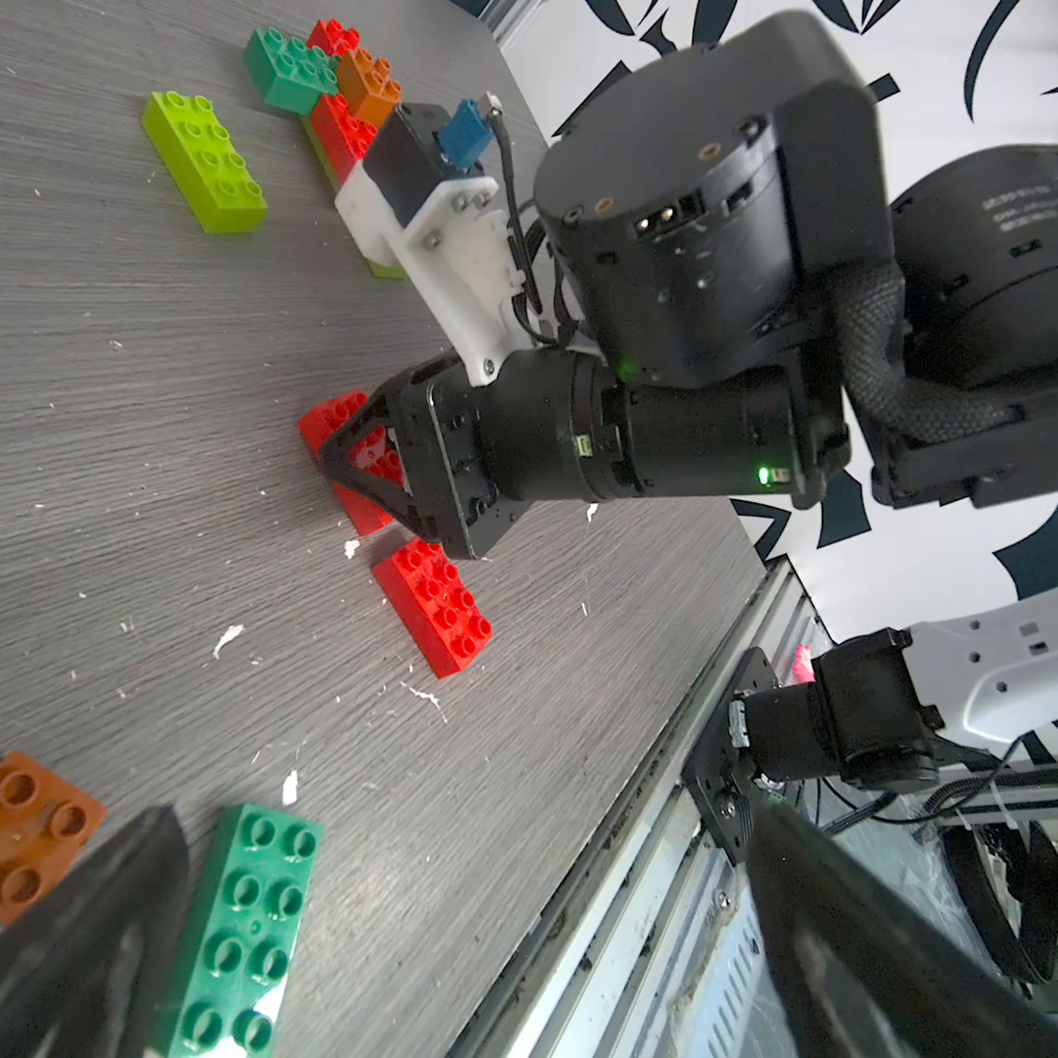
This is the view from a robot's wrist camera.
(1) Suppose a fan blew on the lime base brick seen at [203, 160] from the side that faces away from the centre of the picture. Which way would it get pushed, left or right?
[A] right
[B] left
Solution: A
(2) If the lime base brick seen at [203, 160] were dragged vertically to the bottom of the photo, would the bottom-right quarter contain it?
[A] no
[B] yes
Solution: A
